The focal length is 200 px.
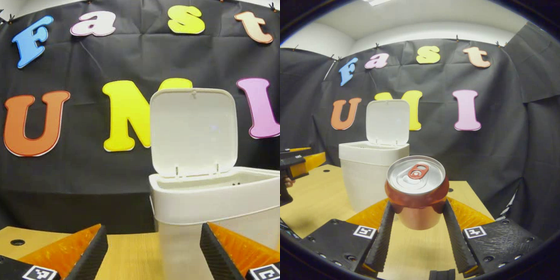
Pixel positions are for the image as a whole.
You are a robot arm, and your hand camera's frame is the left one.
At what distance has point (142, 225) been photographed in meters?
0.582

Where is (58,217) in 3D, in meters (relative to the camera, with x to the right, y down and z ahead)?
(-0.275, 0.286, 0.566)

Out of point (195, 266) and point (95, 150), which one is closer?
point (195, 266)

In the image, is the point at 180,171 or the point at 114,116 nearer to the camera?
the point at 180,171

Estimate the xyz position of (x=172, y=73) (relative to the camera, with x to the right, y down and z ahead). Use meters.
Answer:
(0.111, -0.274, 0.668)

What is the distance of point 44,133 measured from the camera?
1.963 ft

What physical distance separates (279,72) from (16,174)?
3.745 feet

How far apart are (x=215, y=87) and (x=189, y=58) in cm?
17.0

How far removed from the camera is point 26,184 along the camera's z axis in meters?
0.564

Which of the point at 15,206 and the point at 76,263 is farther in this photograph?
the point at 15,206

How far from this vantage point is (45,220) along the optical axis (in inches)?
22.08

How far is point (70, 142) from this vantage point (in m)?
0.604

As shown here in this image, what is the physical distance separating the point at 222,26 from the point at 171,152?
31.47 inches

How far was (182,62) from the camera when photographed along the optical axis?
0.680m

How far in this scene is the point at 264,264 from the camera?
0.222 ft

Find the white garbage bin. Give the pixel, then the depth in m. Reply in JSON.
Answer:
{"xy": [193, 248], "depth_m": 0.192}

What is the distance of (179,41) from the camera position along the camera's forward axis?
2.281 feet

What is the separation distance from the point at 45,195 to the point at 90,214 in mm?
168
